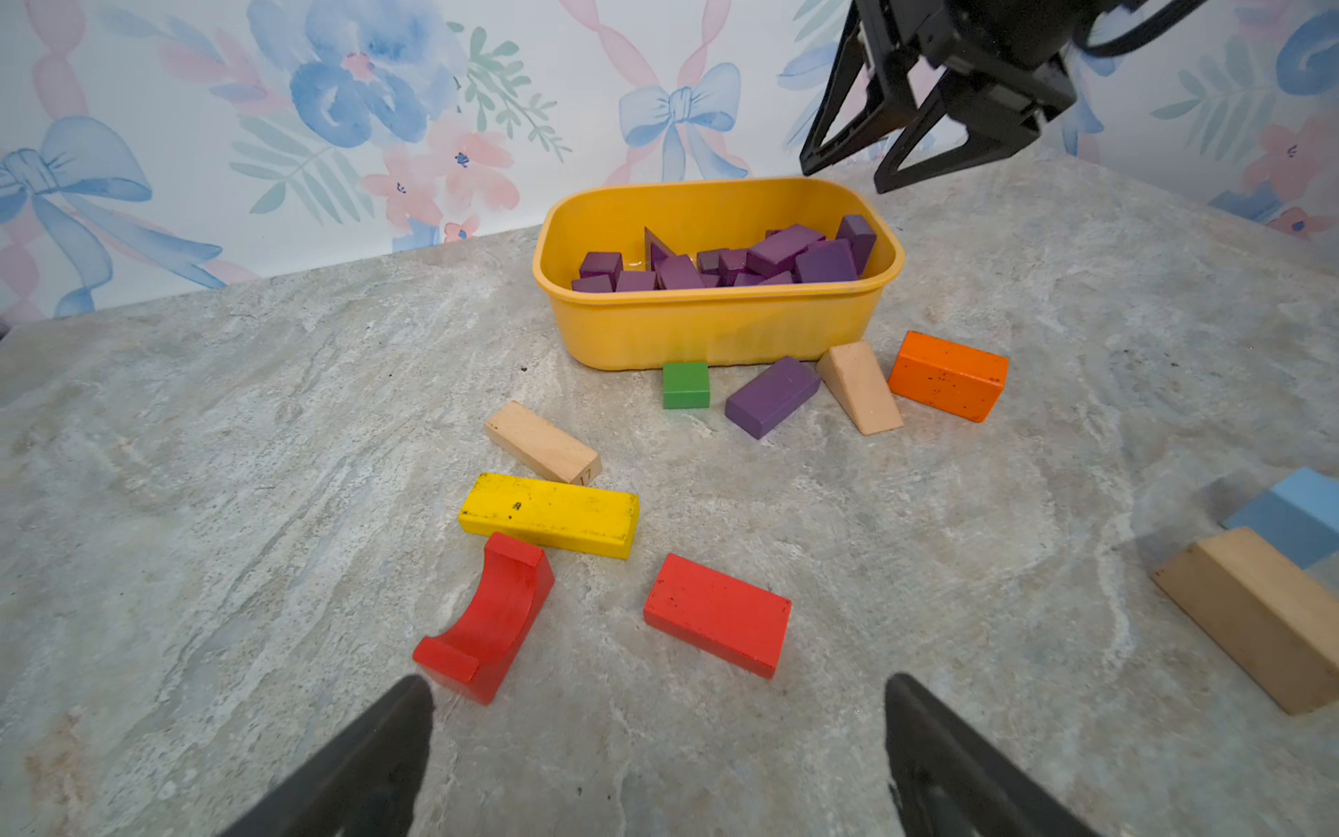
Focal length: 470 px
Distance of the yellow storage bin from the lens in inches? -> 11.8 inches.
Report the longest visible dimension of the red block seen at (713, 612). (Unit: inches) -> Best guess, 2.3 inches.
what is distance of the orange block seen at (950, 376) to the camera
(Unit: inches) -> Somewhere near 11.1 inches.
